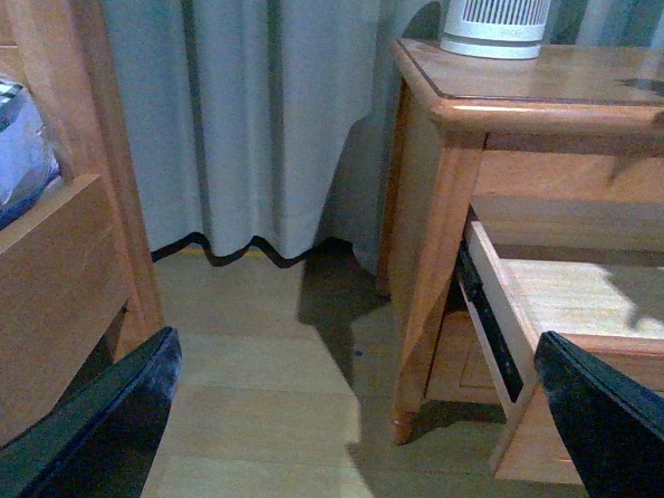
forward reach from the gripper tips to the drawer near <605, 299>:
262 mm.
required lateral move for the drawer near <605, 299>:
Right.
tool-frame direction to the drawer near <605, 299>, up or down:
Down.
